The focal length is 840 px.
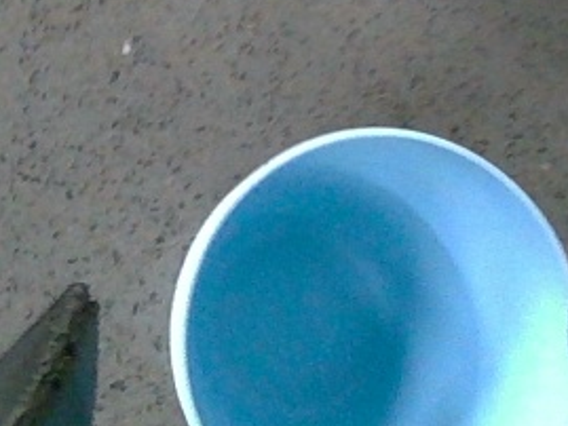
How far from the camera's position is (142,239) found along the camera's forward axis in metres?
0.24

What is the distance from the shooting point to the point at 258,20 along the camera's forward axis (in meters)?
0.25

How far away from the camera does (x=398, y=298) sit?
24.5 centimetres

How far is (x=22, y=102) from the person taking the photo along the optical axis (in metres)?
0.23

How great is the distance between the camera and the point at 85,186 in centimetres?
23.7

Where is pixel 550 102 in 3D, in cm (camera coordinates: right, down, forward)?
(8.7, -3.7, 27.4)

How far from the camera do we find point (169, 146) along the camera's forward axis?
0.798 ft

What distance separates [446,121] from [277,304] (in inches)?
3.10

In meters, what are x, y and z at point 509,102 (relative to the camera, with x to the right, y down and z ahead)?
(0.073, -0.036, 0.271)

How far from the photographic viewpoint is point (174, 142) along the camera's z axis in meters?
0.24

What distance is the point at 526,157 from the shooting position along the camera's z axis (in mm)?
270

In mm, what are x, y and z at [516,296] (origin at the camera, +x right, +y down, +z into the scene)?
(48, 17, 177)

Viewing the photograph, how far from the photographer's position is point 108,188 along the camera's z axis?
0.24 m
